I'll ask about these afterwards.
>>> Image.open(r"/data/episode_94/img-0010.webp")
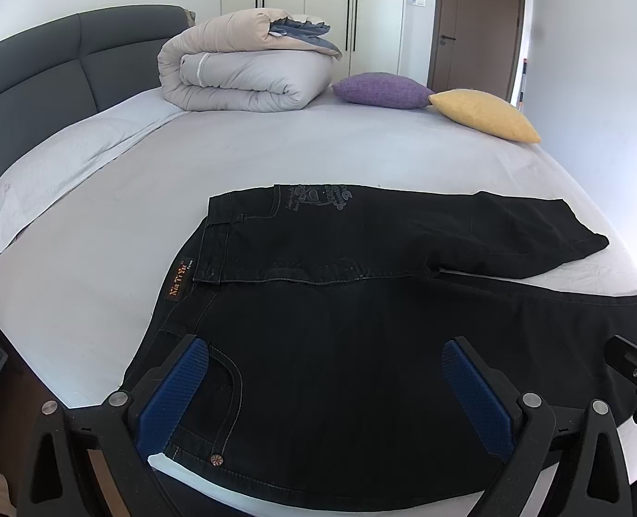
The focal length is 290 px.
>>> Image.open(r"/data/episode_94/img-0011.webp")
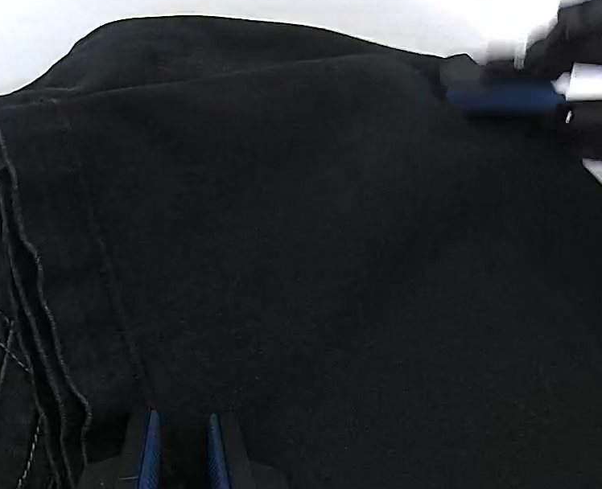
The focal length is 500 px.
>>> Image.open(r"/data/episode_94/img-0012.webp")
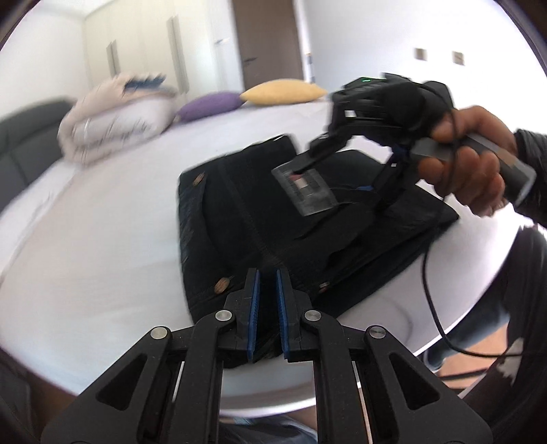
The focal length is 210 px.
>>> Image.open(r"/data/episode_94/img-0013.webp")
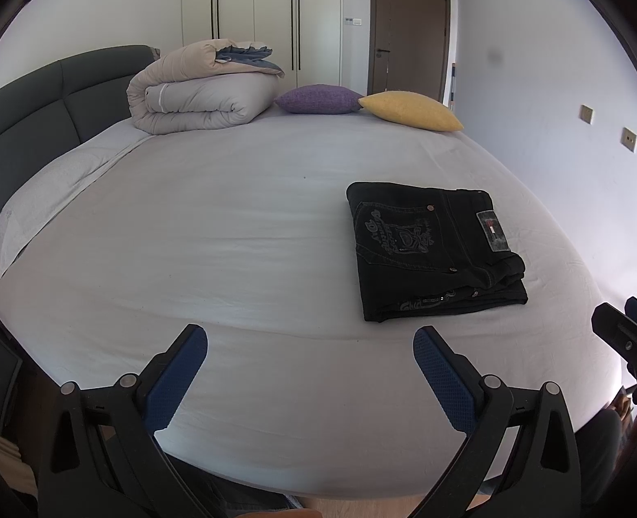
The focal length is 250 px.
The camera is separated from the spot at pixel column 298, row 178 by 644 millimeters.
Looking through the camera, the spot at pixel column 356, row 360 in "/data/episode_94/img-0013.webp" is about 299 millimeters away.
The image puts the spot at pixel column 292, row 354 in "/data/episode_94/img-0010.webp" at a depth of 245 millimeters.
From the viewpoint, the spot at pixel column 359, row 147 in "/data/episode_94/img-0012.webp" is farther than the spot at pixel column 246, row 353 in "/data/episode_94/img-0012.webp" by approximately 496 millimeters.
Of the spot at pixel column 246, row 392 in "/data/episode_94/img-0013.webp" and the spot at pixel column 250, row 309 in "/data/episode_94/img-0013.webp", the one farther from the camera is the spot at pixel column 250, row 309 in "/data/episode_94/img-0013.webp".
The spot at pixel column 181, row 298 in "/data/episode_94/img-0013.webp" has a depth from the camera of 362 millimeters.
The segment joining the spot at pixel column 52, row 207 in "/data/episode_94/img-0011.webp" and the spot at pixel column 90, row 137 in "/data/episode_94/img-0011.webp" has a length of 29 millimeters.
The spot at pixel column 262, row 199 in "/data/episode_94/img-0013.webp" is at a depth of 566 millimeters.
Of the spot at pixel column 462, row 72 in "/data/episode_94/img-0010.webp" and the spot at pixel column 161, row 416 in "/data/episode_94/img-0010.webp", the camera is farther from the spot at pixel column 462, row 72 in "/data/episode_94/img-0010.webp".
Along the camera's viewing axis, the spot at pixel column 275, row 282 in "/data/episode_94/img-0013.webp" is 389 millimeters out.
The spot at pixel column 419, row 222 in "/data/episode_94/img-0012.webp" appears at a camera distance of 241 millimeters.
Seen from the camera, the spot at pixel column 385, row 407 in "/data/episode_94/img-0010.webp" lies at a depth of 205 millimeters.
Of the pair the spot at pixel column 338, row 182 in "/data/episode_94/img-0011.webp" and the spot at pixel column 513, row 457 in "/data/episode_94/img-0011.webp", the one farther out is the spot at pixel column 338, row 182 in "/data/episode_94/img-0011.webp".
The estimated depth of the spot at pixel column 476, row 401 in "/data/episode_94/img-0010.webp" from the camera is 78 millimeters.
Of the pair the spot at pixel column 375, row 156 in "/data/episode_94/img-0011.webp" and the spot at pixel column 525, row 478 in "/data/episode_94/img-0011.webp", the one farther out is the spot at pixel column 375, row 156 in "/data/episode_94/img-0011.webp".
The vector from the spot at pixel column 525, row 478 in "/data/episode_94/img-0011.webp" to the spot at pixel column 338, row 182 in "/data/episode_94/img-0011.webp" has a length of 108 millimeters.
